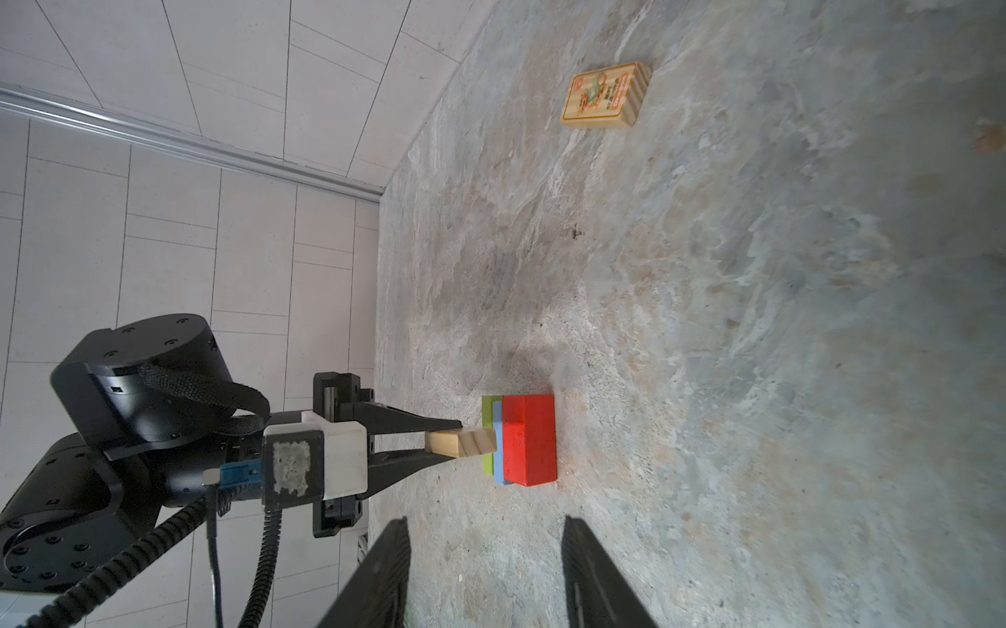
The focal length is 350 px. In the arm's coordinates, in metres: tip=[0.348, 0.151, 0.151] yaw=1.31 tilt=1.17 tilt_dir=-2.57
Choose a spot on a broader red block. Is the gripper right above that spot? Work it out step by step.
Broader red block: pixel (528, 413)
Going straight down, the gripper lands at: (738, 487)
Error right in the picture ≈ -0.120 m
Error up in the picture ≈ 0.032 m
Picture right, in the arm's axes = (cos(yaw), sin(yaw)) = (cos(1.31), sin(1.31)) = (0.258, 0.966)
Picture up, in the arm's axes = (-sin(yaw), cos(yaw)) = (-0.966, 0.258)
Move = error right × picture right + error up × picture up = -0.120 × (0.258, 0.966) + 0.032 × (-0.966, 0.258) = (-0.062, -0.108) m
Target = tip + move = (0.348, 0.151) + (-0.062, -0.108) = (0.286, 0.043) m
Length of the move = √((-0.062)² + (-0.108)²) = 0.125 m
Lined up (within 0.02 m)? 0.125 ≥ 0.02, so no
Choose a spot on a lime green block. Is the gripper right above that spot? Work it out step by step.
Lime green block: pixel (487, 397)
Going straight down, the gripper lands at: (738, 487)
Error right in the picture ≈ -0.172 m
Error up in the picture ≈ 0.044 m
Picture right, in the arm's axes = (cos(yaw), sin(yaw)) = (cos(1.31), sin(1.31)) = (0.258, 0.966)
Picture up, in the arm's axes = (-sin(yaw), cos(yaw)) = (-0.966, 0.258)
Move = error right × picture right + error up × picture up = -0.172 × (0.258, 0.966) + 0.044 × (-0.966, 0.258) = (-0.087, -0.155) m
Target = tip + move = (0.348, 0.151) + (-0.087, -0.155) = (0.261, -0.004) m
Length of the move = √((-0.087)² + (-0.155)²) = 0.178 m
Lined up (within 0.02 m)? 0.178 ≥ 0.02, so no
